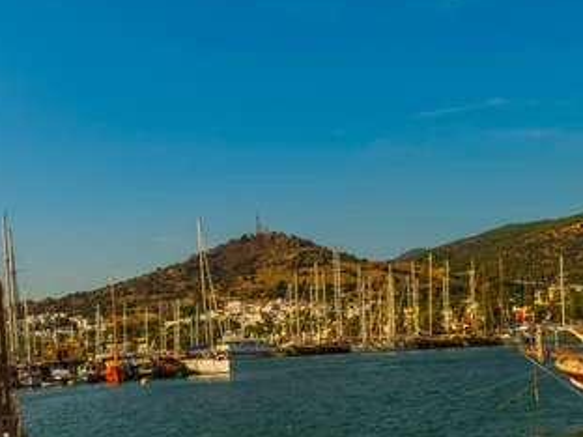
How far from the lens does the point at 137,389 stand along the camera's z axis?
254 ft

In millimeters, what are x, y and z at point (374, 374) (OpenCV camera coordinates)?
(7894, 14810, 73662)

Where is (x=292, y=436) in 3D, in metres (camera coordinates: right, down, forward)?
(0.06, 8.79, 31.62)

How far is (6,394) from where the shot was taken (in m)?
12.2

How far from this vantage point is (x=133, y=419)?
4563 cm

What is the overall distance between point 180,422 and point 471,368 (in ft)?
130

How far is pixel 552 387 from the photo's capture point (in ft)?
145

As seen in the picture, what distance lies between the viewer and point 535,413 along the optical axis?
1278 inches

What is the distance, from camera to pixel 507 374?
61787mm

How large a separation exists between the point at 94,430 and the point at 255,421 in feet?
27.6

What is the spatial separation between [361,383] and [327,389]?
470 cm

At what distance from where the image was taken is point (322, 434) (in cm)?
3135

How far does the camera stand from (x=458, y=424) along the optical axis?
30.7 metres

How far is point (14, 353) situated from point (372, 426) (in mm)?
44828

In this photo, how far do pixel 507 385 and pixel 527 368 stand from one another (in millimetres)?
19609

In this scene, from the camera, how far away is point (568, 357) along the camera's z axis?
28.5 metres

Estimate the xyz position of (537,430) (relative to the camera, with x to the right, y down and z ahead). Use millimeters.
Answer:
(8874, 7685, 27296)

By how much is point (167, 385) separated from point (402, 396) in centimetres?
3943
